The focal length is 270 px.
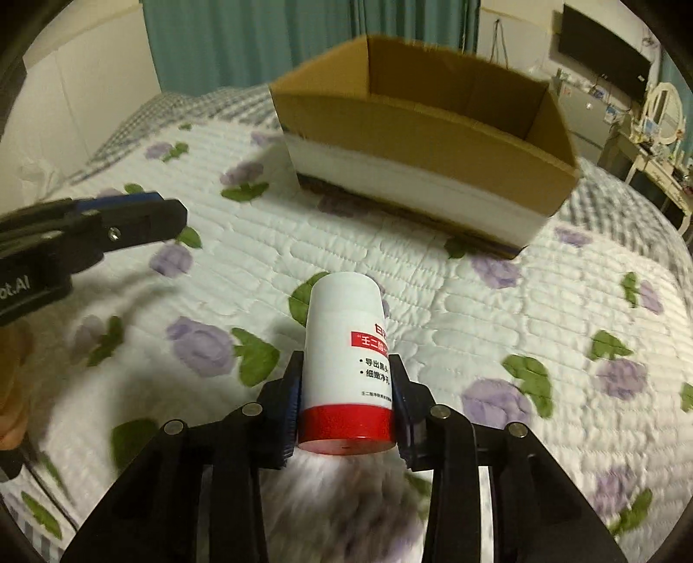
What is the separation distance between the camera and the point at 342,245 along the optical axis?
21.7 centimetres

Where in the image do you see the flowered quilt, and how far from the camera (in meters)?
(498, 312), 0.170 meters

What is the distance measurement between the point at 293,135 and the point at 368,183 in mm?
75

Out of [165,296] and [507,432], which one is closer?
[507,432]

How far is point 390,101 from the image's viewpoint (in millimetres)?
133

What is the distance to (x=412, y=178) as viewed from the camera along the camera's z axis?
179mm

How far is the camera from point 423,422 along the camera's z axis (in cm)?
7.8

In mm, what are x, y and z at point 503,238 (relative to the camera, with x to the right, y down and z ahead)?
(127, -42, 188)

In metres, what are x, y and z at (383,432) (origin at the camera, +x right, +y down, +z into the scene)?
(0.013, 0.049, 0.083)

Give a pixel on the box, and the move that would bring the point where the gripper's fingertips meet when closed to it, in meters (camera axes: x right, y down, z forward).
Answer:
(412,126), offset (0.040, -0.139, 0.012)

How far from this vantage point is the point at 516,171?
131 millimetres

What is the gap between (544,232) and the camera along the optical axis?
0.204 meters

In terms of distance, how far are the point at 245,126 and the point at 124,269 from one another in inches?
9.90

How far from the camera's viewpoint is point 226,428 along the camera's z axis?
69mm

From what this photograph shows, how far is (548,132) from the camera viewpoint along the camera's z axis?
15.0 centimetres

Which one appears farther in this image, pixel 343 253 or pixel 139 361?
pixel 343 253

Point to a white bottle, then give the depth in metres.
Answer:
(342, 312), 0.114 metres

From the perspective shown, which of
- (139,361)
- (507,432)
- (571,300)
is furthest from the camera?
(571,300)

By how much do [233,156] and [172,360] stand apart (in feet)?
0.831

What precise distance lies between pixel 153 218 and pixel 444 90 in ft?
1.065
